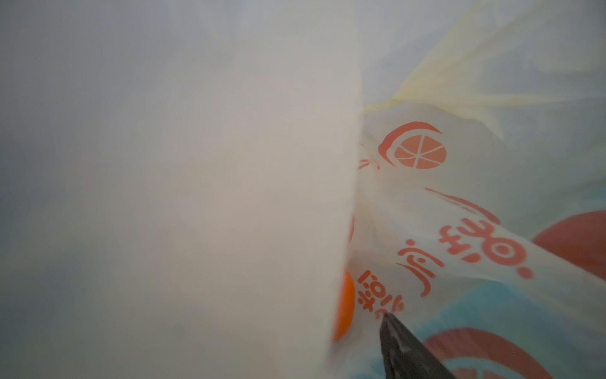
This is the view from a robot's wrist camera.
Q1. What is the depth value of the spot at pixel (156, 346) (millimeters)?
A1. 239

